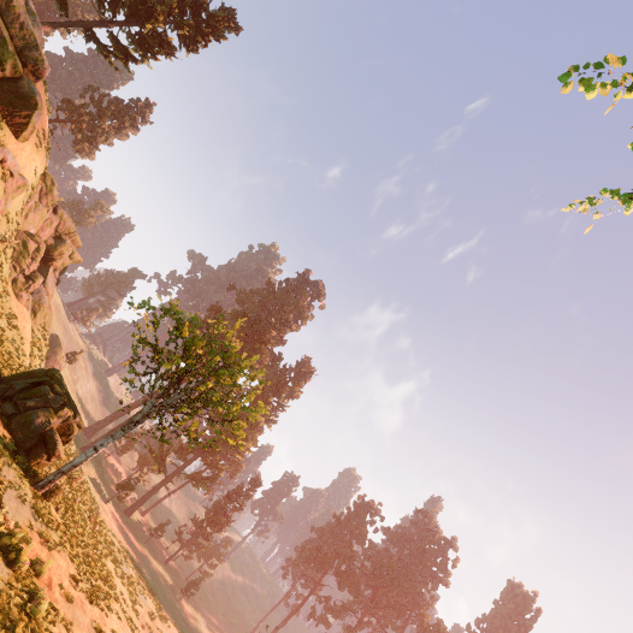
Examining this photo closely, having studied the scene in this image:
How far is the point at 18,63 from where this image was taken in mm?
18907

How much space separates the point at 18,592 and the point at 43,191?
2543 cm

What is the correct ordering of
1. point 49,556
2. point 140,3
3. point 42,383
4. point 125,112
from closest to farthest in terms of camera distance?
point 49,556, point 42,383, point 140,3, point 125,112

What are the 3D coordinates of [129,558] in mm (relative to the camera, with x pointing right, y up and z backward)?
(-15052, -19625, -30383)

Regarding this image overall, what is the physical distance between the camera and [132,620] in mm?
20381

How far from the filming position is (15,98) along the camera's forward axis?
64.1ft

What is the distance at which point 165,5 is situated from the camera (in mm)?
28290

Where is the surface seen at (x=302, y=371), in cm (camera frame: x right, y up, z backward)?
(-216, -892, -6081)

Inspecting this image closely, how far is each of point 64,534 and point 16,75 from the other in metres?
20.9

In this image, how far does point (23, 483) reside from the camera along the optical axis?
1325cm

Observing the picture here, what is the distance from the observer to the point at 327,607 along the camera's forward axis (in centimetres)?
5551

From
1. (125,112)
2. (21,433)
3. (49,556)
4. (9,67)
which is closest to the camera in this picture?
(49,556)

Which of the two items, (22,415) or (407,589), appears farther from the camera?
(407,589)

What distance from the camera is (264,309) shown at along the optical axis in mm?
64036

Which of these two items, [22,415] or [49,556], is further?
[22,415]

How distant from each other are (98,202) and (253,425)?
5302 cm

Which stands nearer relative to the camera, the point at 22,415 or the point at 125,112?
the point at 22,415

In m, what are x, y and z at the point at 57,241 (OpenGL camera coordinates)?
(-19.14, 5.43, -29.30)

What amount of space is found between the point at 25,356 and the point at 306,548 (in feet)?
179

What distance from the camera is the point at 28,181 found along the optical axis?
23.0m

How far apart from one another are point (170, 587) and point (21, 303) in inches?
1559

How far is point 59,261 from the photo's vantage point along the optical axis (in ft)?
103

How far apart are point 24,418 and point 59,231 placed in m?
20.0
